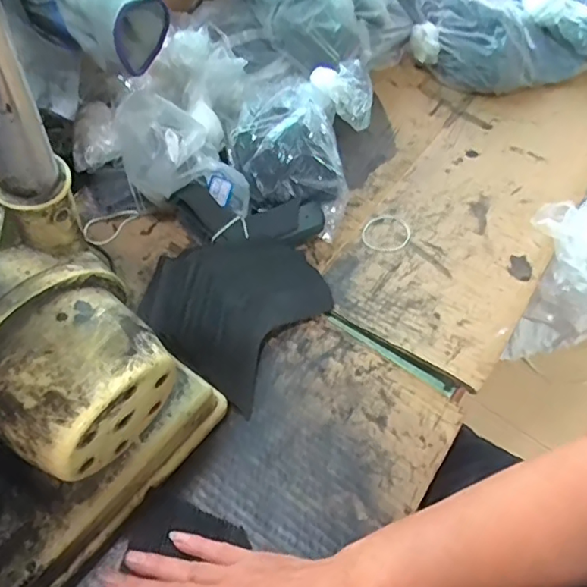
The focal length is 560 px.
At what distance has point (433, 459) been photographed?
49.0cm

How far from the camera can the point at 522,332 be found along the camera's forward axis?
1.369m

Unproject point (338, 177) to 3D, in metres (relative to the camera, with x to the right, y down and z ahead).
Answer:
(0.049, -0.125, 0.603)

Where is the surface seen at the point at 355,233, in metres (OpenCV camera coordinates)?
(0.070, -0.068, 0.629)

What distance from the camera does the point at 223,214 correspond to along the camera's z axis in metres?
0.588

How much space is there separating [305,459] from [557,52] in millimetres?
701

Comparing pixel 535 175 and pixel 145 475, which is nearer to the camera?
pixel 145 475

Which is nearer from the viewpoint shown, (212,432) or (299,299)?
(212,432)

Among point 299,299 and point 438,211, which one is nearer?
point 299,299

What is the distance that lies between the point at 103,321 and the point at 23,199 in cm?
7.6

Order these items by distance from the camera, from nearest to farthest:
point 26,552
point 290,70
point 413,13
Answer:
point 26,552 < point 290,70 < point 413,13

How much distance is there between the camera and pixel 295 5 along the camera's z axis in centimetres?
68.7

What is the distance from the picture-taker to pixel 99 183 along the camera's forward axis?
0.593m

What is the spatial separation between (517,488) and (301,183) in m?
0.364

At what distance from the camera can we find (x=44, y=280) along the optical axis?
306 mm

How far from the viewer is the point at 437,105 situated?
2.526 feet

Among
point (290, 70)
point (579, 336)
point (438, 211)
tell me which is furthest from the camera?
point (579, 336)

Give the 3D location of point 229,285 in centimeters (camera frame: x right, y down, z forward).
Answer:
(-6.1, -0.8, 52.6)

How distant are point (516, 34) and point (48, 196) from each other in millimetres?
699

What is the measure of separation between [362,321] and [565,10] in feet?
1.926

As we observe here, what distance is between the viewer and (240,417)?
49.2 centimetres

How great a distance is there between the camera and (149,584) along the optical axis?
14.81 inches

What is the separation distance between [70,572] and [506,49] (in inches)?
30.00
